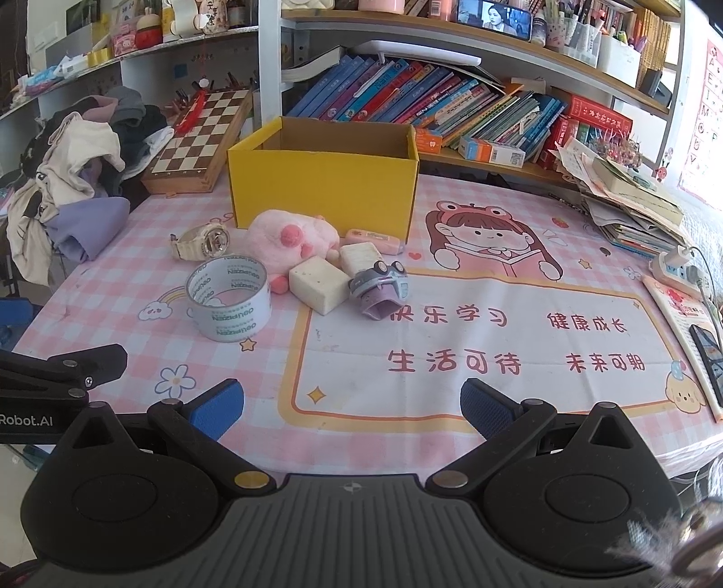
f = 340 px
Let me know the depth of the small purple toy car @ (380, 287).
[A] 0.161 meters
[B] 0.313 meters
[B]
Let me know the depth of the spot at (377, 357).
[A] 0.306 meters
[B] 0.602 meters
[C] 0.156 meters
[A]
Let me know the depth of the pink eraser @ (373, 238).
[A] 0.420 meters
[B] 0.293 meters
[A]
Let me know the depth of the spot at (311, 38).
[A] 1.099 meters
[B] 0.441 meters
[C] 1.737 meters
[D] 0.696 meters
[D]
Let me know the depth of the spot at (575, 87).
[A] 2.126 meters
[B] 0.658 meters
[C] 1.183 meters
[B]
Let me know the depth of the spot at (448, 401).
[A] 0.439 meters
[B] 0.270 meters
[B]
